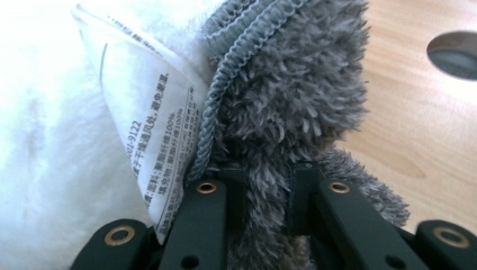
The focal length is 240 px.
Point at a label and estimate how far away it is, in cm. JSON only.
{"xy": [154, 88], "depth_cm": 6.7}
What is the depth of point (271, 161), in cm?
8.1
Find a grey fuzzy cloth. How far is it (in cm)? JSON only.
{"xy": [291, 100], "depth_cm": 7.7}
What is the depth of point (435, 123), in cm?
15.3
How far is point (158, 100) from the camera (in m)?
0.067
